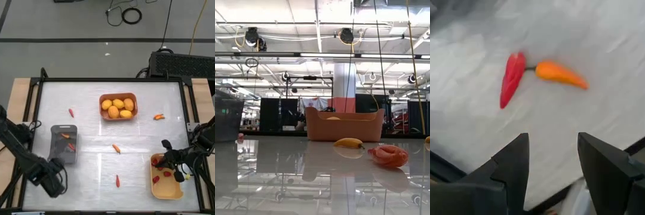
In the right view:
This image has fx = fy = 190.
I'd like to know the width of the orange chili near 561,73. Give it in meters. Around 0.014 meters
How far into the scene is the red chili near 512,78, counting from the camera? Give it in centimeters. Around 16.7 centimeters
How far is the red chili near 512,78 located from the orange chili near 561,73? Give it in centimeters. Around 4.2 centimeters
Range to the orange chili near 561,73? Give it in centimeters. Around 16.6 centimeters
